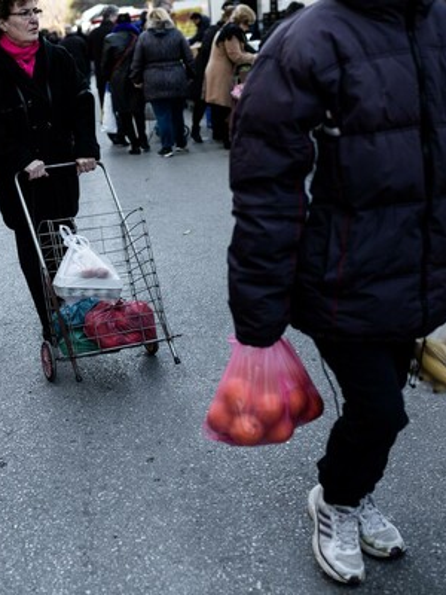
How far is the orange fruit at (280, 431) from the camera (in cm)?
246.5
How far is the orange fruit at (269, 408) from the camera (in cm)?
242.6
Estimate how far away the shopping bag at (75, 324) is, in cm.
443.4
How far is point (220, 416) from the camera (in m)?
2.502
